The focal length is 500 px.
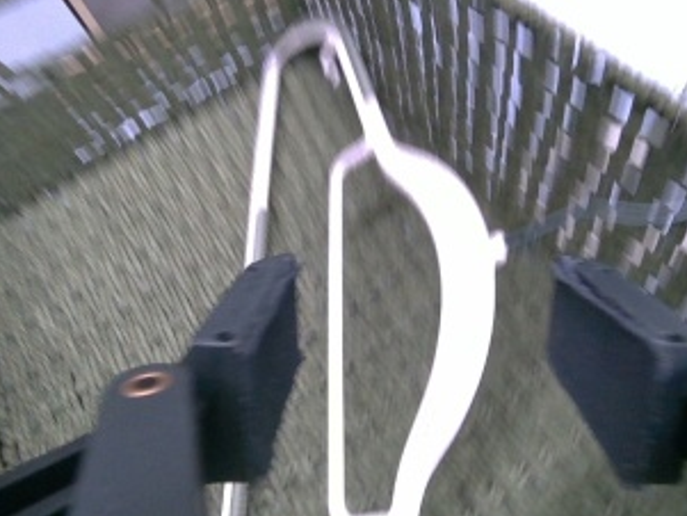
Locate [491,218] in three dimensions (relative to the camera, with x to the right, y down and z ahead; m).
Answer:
(0.076, -0.020, 0.249)

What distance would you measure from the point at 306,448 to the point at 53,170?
230mm

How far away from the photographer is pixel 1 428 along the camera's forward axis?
0.239 metres

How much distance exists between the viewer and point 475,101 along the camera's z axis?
0.209 metres

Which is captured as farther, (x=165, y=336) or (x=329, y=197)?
(x=329, y=197)

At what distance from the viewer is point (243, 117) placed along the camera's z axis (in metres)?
0.314

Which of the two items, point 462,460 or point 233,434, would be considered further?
point 462,460

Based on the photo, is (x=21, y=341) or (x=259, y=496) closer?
(x=259, y=496)

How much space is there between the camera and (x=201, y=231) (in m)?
0.275

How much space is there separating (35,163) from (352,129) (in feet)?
0.613

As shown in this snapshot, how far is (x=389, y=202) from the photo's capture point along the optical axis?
0.263m

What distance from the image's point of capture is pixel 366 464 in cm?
20.2

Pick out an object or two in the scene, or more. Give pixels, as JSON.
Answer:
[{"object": "basket-laid hanger", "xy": [459, 275]}]

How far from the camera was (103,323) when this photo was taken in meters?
0.258

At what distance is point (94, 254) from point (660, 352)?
281mm

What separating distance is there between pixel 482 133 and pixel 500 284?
7.0 centimetres

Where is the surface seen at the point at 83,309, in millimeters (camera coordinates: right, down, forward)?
(-135, 27, 264)

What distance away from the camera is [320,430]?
0.212 m
